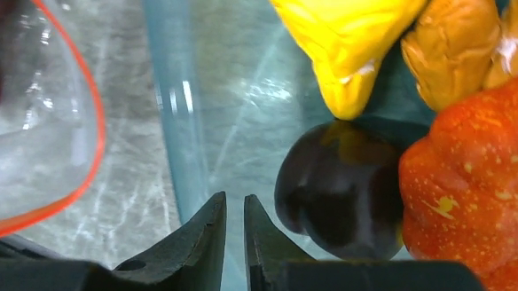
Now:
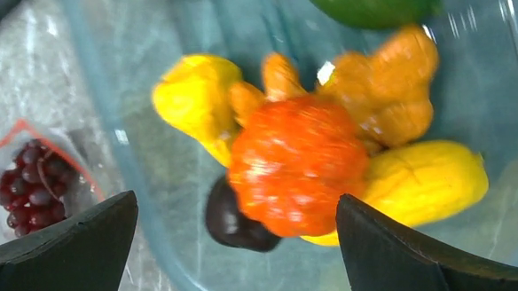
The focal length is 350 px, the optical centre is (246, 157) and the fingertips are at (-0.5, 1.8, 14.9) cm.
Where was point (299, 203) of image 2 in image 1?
out of view
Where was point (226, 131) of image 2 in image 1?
[373, 60]
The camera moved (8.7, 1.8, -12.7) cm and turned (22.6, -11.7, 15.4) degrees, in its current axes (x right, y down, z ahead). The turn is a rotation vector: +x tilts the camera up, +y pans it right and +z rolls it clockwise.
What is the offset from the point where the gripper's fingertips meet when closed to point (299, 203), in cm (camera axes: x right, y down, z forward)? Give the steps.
Match in image 1: out of view, so can't triangulate
Depth by eye ≈ 18.4 cm
Right of the camera = (x - centre x) · depth / focal length = (299 - 246) · 18.4 / 350 = 2.8 cm
Down from the camera = (y - centre y) · depth / focal length = (203 - 157) · 18.4 / 350 = 2.4 cm
Offset = (right, down, depth) - fingertips = (2.8, 2.4, 18.4) - (-0.5, 1.8, 14.9) = (3.3, 0.6, 3.5) cm
Is that point where the fingertips would close? no
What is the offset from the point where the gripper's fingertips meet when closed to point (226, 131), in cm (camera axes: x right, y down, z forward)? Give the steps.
Match in image 1: (373, 60)
Lens distortion: small
Without the rotation = (373, 60) rotated by (-22.6, 11.7, -15.4) degrees = (438, 156)
Shift in x = 438 - 226 = 212 px
Pixels from centre = 438 - 246 = 192 px
Depth = (focal length · move right - pixels from centre · move ahead) / shift = (350 · 8.7 - 192 · (-12.7)) / 212 = (3045 - (-2438.4)) / 212 = 5483.4 / 212 = 25.9 cm
Right of the camera = (x - centre x) · depth / focal length = (226 - 246) · 25.9 / 350 = -1.5 cm
Down from the camera = (y - centre y) · depth / focal length = (131 - 157) · 25.9 / 350 = -1.9 cm
Offset = (right, down, depth) - fingertips = (-1.5, -1.9, 25.9) - (-0.5, 1.8, 14.9) = (-1.0, -3.7, 11.0) cm
Is that point where the fingertips would close? no
